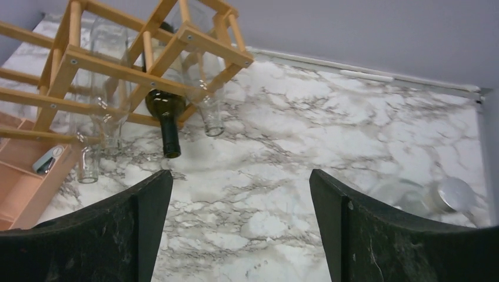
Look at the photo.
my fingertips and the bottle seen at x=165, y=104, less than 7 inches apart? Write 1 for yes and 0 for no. 0
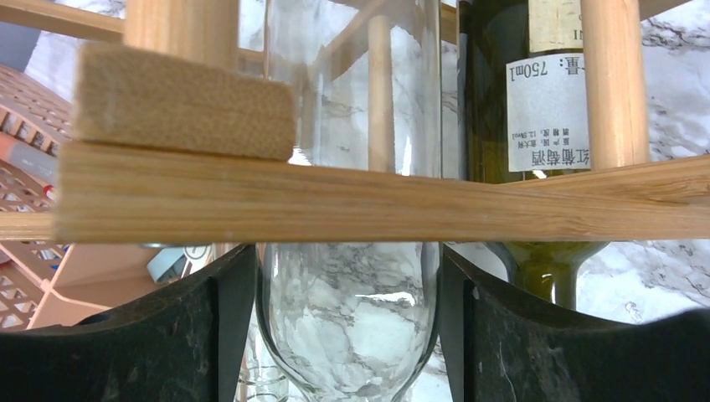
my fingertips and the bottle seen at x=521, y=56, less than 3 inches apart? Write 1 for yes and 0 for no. 0
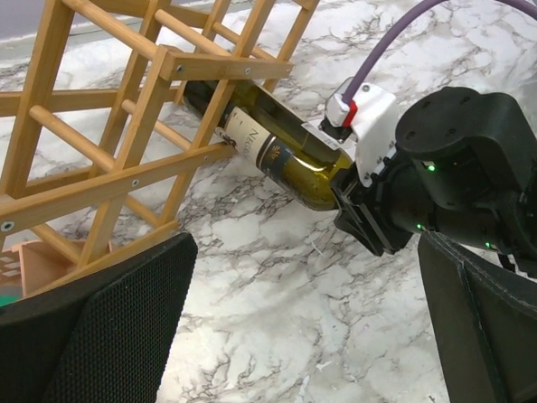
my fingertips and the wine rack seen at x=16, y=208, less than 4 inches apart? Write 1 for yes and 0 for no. 0
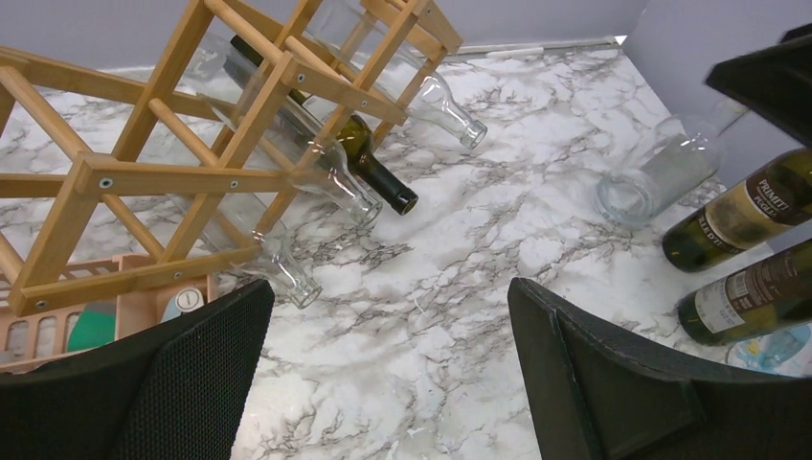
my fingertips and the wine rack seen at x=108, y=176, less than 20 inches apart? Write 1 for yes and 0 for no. 1
